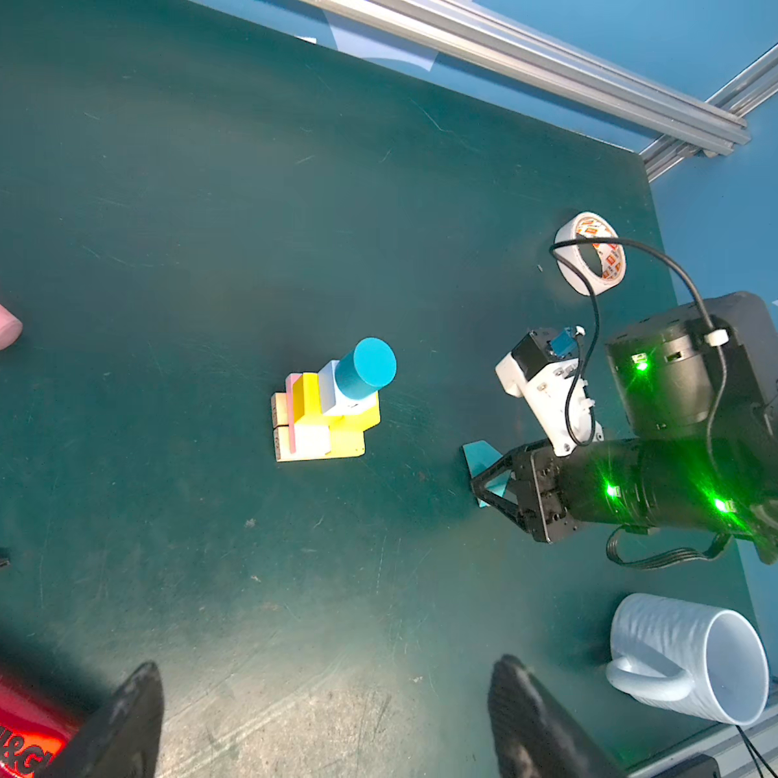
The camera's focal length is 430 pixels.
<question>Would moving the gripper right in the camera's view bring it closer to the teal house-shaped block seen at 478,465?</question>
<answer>Yes</answer>
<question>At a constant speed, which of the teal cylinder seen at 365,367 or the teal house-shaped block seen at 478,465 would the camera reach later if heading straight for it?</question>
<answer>The teal house-shaped block</answer>
